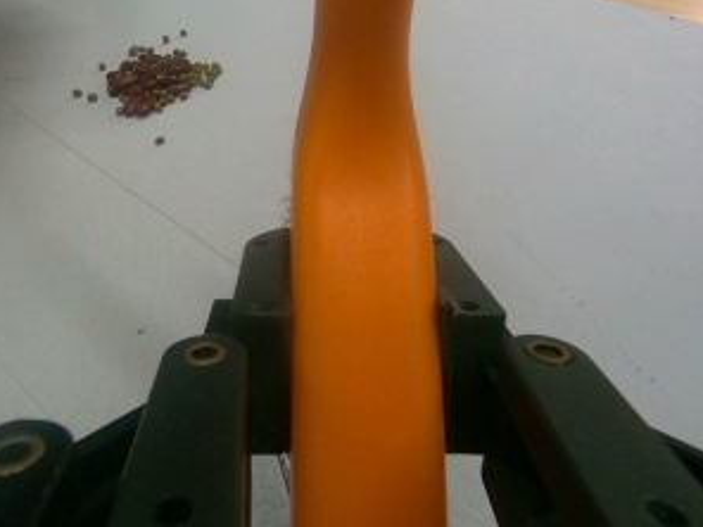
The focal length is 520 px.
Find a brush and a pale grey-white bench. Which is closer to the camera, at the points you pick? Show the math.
Brush: at (364, 195), depth: about 8.7 cm
Pale grey-white bench: at (566, 172), depth: about 24.5 cm
Comparison: 8.7 < 24.5
Closer to the camera: brush
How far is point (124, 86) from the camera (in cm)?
29.7
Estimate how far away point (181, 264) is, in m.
0.227
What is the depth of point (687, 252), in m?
0.214
